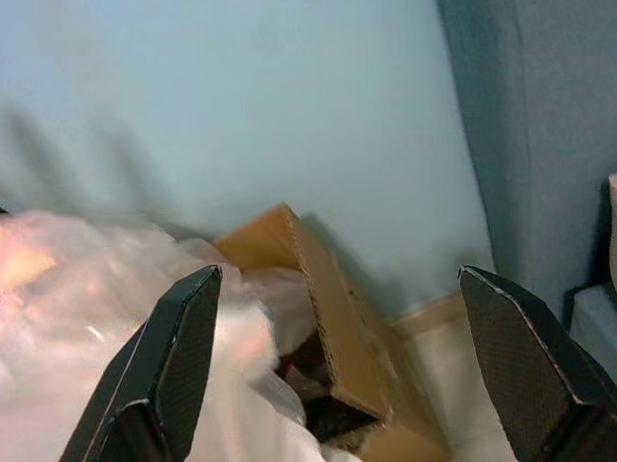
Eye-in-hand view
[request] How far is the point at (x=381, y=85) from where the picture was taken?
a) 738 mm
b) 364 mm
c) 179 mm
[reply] b)
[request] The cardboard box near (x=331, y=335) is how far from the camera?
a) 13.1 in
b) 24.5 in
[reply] a)
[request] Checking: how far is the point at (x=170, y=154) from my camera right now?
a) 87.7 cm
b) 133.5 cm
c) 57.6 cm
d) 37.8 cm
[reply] d)
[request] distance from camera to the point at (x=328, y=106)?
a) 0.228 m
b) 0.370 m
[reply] b)
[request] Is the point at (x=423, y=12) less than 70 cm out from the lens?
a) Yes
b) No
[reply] a)
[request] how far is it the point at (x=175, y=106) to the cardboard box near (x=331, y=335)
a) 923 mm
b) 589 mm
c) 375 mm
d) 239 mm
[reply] d)
